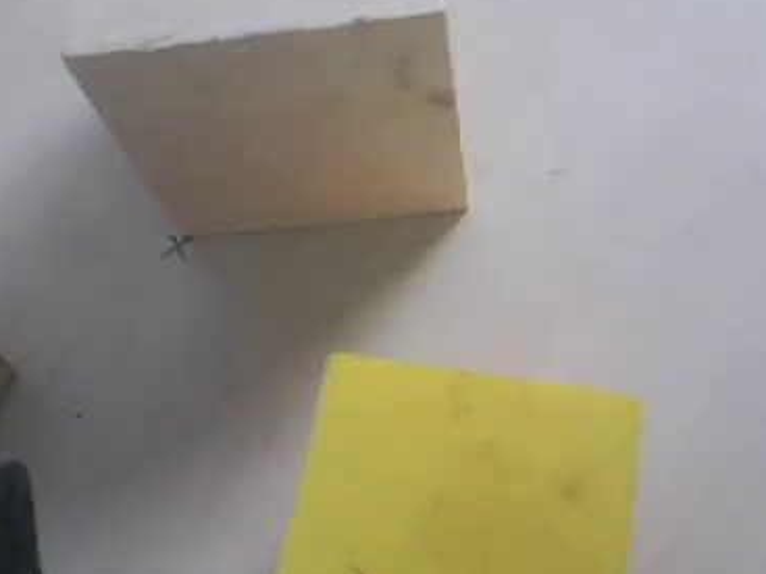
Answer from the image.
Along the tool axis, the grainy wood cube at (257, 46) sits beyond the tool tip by 11.4 cm.
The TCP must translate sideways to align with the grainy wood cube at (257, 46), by 3.6 cm left.
